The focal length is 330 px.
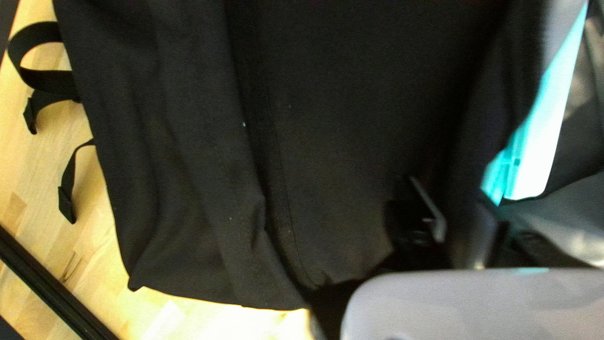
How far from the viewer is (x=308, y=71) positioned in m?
0.214

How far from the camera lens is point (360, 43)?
8.03 inches

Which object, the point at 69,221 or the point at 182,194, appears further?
the point at 69,221

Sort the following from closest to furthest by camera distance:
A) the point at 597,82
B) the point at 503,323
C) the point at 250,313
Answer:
the point at 503,323 → the point at 597,82 → the point at 250,313

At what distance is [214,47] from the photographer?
0.212m

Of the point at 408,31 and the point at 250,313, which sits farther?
the point at 250,313

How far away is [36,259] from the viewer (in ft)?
1.517

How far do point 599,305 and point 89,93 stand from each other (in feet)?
1.024

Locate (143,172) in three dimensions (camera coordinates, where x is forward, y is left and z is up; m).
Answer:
(0.263, 0.124, 0.003)

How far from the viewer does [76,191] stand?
16.09 inches

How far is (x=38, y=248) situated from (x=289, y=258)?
0.411 meters

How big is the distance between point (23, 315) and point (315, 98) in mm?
585

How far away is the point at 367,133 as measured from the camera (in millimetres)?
216

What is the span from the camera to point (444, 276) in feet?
0.260

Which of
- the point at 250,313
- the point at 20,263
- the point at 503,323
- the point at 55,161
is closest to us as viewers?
the point at 503,323

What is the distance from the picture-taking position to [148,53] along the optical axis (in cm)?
23.7

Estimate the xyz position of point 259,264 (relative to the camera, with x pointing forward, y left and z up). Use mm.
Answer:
(243, 29, -65)

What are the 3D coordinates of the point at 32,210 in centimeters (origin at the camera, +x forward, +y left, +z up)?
(44.1, 35.8, -4.6)

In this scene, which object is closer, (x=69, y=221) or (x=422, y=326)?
(x=422, y=326)

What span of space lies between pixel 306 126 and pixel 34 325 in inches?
21.97

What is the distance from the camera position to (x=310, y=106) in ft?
0.720

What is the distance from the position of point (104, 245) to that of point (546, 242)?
0.454 m

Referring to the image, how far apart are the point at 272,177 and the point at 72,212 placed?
1.081ft
